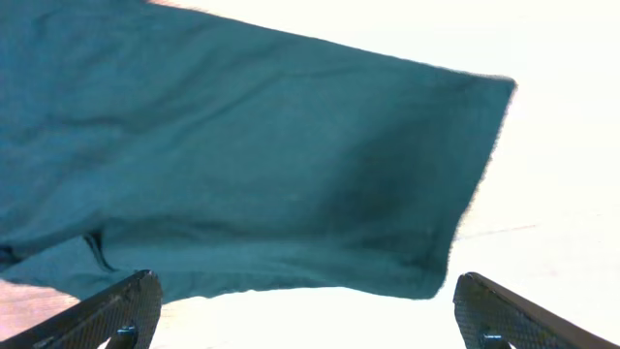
Query: How far away from the viewer does the spot at pixel 383,25 sit? Answer in centimeters. Format: JSON
Result: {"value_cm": 29.6}
Query: In this picture, how far from the camera is the spot at pixel 352,274? Answer in centimeters. Format: JSON
Result: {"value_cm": 32.3}
Query: Work out how far the spot at pixel 294,282 is from the camera's viewpoint. Answer in centimeters. Format: JSON
Result: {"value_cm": 35.3}
Query: What is the depth value of the spot at pixel 445,91? Answer in centimeters. Format: JSON
Result: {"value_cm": 29.2}
Query: Which one is farther, camera-wise: the spot at pixel 17,187 or the spot at pixel 508,67? Format: JSON
Result: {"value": "spot at pixel 17,187"}
